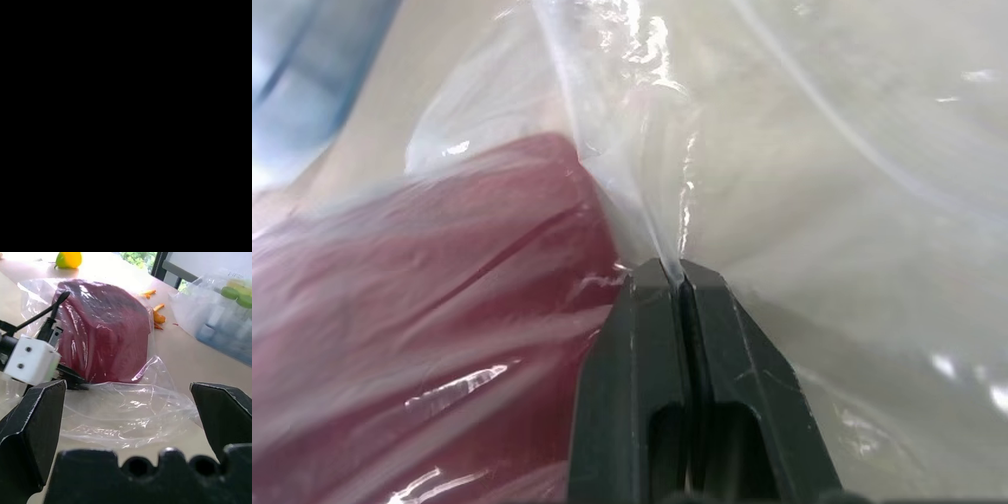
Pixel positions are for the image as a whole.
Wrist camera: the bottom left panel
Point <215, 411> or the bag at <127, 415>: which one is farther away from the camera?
the bag at <127, 415>
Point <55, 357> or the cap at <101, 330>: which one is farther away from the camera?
the cap at <101, 330>
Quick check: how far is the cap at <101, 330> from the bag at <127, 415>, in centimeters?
12.0 cm
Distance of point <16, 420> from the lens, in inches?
2.3 in
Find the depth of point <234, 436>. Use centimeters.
7.1 cm
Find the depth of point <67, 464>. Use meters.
0.047 m
